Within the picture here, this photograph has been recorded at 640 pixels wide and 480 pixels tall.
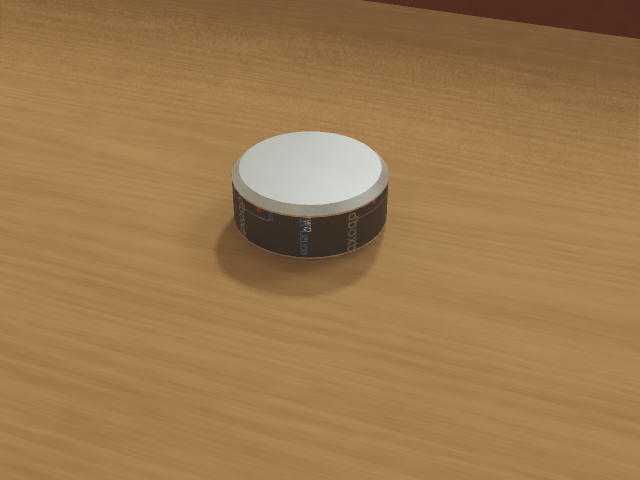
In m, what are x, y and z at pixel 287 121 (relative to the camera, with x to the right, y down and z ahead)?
(-0.022, -0.078, 0.621)

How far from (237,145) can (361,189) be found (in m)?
0.135

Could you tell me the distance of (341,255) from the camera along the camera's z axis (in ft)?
1.626

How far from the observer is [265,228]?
487 mm

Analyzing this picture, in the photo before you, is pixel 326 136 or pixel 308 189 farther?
pixel 326 136

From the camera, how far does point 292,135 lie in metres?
0.534

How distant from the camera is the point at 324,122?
24.42 inches

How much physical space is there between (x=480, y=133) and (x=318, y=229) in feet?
0.584

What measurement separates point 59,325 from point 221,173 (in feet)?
0.510

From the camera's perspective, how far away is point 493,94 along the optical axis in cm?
65.4

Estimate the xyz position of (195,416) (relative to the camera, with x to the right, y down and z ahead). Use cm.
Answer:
(-5.4, 7.6, 40.4)

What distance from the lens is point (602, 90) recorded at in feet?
2.164

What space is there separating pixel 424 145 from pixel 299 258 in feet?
0.485

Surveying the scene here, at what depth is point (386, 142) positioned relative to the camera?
599 mm

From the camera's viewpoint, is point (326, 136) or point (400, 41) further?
point (400, 41)

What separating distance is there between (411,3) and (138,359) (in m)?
0.689

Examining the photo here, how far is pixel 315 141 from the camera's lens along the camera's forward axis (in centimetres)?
52.8

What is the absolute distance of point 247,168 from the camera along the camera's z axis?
19.85 inches

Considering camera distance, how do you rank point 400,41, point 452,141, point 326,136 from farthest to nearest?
1. point 400,41
2. point 452,141
3. point 326,136

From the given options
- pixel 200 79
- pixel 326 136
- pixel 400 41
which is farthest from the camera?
pixel 400 41

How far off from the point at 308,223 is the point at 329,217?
0.011 meters

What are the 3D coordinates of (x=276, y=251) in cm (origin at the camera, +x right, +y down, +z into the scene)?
(-2.3, 0.6, 49.2)

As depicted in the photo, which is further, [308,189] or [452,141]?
[452,141]
